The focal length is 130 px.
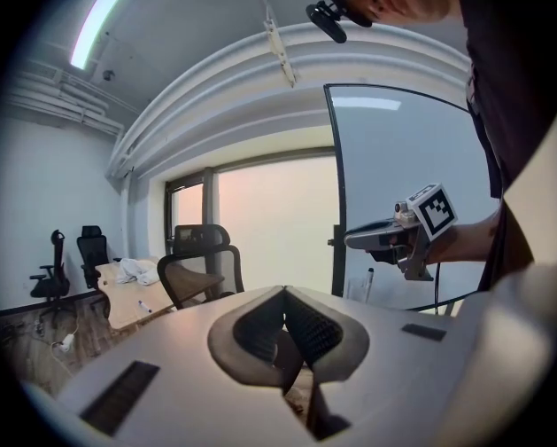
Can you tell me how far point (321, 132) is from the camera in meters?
0.797

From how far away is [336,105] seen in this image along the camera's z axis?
374mm

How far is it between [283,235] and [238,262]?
0.457 meters

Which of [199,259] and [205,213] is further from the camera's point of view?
[205,213]

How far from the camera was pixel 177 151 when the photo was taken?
116.0cm

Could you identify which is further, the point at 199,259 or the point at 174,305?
the point at 199,259

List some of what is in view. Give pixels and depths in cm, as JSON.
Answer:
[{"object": "dark marker", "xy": [369, 278], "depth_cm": 36.6}, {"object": "whiteboard", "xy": [393, 157], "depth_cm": 33.1}]

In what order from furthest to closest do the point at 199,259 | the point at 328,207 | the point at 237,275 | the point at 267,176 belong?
the point at 267,176 → the point at 328,207 → the point at 237,275 → the point at 199,259

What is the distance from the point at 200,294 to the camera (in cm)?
64.1

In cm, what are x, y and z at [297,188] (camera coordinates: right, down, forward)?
(16.8, -30.3, 112.5)

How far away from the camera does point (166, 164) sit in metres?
1.230

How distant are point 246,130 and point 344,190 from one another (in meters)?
0.918

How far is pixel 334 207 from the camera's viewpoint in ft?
3.399

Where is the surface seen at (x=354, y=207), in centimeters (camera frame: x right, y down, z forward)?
(23.6, -5.1, 38.0)

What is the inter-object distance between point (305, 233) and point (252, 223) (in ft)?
1.662

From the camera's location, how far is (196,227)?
68.1 centimetres

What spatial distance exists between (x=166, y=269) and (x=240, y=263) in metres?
0.479

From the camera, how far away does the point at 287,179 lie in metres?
1.151
